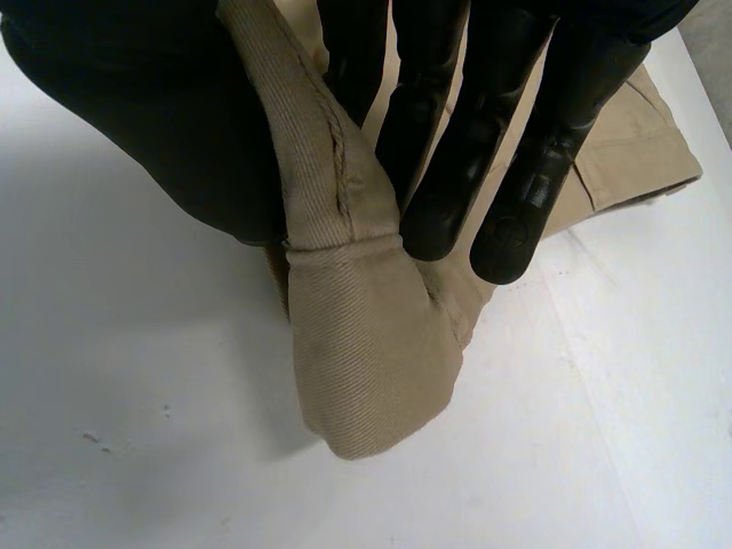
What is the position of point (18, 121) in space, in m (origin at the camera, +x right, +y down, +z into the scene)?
(-0.089, -0.039, 0.116)

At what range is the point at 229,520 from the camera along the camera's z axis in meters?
0.116

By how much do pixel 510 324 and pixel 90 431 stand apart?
16.4 centimetres

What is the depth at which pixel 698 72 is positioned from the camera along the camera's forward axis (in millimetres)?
595

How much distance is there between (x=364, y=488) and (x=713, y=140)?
2.030ft

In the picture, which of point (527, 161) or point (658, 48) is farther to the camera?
point (658, 48)

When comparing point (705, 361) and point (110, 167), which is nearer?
point (110, 167)

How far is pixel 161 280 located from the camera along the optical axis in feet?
0.407

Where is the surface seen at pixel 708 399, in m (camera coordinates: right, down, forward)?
(0.237, 0.088, 0.304)

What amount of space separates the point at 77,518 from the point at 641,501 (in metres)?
0.247

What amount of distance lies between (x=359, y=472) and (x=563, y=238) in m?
0.179

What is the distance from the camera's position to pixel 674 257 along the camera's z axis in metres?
0.340

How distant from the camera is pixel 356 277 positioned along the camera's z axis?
98 mm

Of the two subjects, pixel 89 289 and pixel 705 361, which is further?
pixel 705 361

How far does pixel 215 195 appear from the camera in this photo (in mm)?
89

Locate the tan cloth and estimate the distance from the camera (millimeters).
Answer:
(366,366), 101 millimeters

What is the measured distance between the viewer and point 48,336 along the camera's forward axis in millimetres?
106

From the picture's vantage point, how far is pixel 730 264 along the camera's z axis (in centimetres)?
41.7
